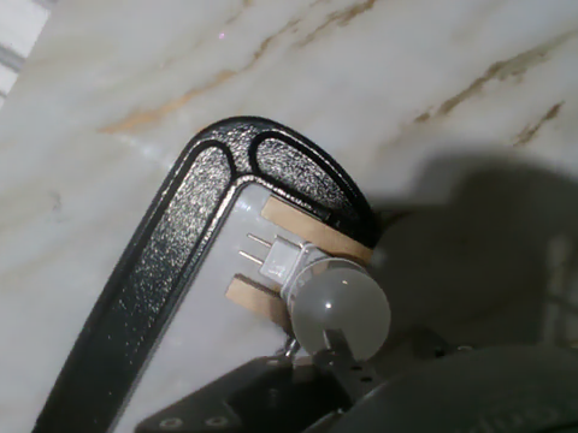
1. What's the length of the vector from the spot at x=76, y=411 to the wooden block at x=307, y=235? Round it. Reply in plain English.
A straight line from the spot at x=76, y=411 to the wooden block at x=307, y=235 would be 7 inches long.
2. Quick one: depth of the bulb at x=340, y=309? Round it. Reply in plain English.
The bulb at x=340, y=309 sits 10 inches from the camera.
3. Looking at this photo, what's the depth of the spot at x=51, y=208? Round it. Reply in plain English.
The camera sees the spot at x=51, y=208 at a depth of 14 inches.
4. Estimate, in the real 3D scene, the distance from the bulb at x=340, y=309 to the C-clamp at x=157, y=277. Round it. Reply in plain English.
The bulb at x=340, y=309 and the C-clamp at x=157, y=277 are 6 inches apart.
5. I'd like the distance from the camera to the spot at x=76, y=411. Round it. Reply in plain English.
The spot at x=76, y=411 sits 14 inches from the camera.
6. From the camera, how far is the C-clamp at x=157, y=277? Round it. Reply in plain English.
In camera coordinates, the C-clamp at x=157, y=277 has a depth of 14 inches.
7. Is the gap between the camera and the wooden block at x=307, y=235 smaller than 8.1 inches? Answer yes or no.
no
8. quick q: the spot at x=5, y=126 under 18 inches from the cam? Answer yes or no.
yes
